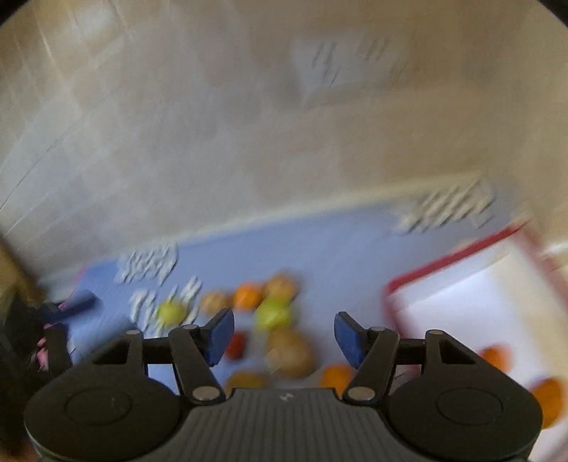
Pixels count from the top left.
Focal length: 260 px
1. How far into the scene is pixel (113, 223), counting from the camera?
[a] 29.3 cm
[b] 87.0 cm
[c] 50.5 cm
[c]
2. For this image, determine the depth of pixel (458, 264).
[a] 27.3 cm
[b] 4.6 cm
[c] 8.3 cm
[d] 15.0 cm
[a]
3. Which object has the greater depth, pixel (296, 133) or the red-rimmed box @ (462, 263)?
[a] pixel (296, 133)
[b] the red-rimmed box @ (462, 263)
[a]
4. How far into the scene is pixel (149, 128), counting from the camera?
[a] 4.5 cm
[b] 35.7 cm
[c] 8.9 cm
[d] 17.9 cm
[b]
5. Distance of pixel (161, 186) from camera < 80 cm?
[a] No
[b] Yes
[b]
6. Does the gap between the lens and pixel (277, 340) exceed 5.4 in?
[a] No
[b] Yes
[b]
